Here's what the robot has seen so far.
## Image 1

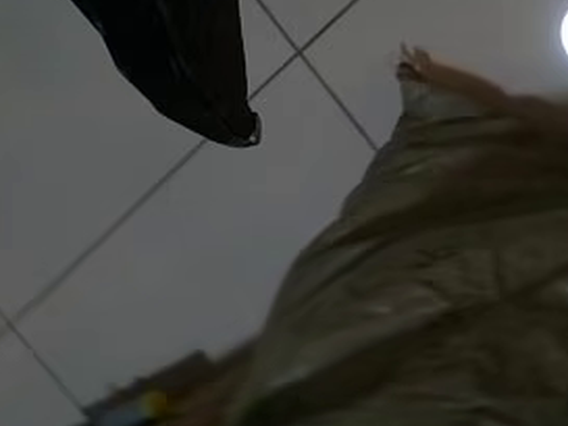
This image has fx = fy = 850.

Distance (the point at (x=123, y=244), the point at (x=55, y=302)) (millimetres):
115
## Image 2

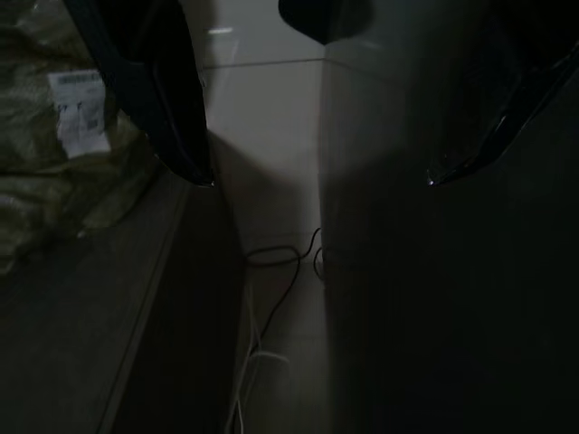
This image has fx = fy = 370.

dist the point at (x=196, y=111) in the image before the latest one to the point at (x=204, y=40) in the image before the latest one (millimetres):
9
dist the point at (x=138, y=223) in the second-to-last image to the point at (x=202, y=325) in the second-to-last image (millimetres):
119
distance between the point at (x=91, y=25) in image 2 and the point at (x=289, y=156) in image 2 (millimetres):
765
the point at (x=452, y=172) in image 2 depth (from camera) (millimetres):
104
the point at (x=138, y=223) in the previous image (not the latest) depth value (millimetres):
876
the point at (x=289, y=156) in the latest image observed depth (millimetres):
821
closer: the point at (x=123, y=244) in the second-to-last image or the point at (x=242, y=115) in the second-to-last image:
point at (x=242, y=115) in the second-to-last image
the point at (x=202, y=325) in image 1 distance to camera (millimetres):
866
